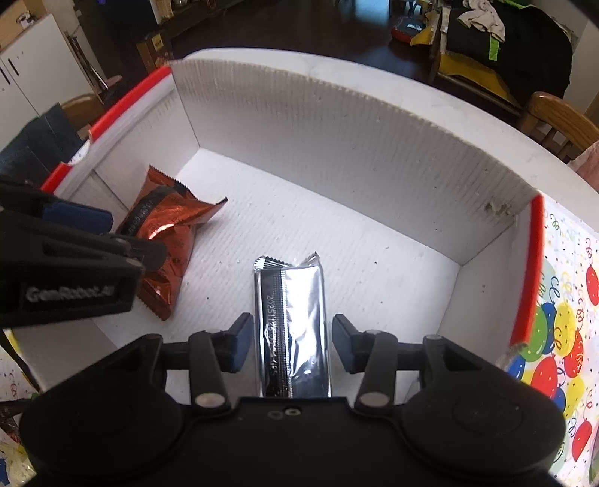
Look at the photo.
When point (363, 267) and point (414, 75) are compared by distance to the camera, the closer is point (363, 267).
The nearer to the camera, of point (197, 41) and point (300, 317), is point (300, 317).
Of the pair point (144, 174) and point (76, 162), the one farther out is point (144, 174).
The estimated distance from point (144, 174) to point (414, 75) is 1933 mm.
